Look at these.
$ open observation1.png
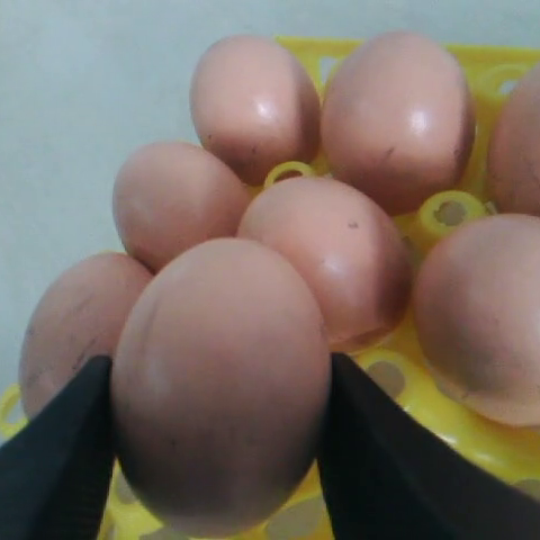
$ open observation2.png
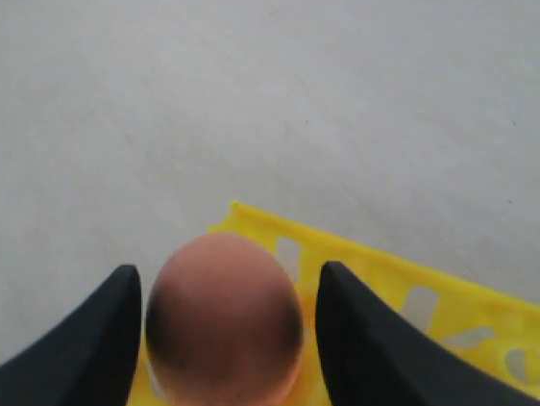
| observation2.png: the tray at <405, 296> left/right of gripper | Right. |
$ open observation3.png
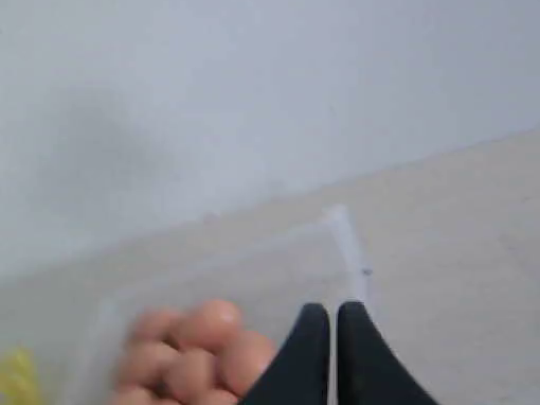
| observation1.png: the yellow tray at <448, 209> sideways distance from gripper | Right: 61 millimeters. |
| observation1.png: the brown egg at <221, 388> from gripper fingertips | 30 millimeters. |
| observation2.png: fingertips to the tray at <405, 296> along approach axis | 51 millimeters. |
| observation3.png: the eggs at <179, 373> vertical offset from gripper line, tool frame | Down: 186 millimeters. |
